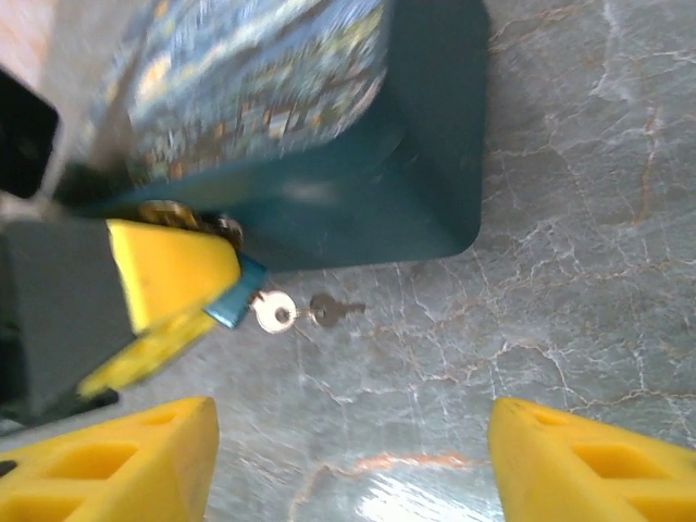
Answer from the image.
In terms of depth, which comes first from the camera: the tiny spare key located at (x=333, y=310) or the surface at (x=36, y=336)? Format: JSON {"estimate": "surface at (x=36, y=336)"}
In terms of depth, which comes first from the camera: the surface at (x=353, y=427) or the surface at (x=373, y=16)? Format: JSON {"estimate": "surface at (x=373, y=16)"}
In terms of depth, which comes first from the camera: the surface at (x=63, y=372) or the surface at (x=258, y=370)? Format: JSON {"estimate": "surface at (x=63, y=372)"}
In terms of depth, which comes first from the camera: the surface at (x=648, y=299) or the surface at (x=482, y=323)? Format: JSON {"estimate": "surface at (x=648, y=299)"}
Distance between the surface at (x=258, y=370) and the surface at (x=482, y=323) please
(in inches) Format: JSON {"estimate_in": 5.0}
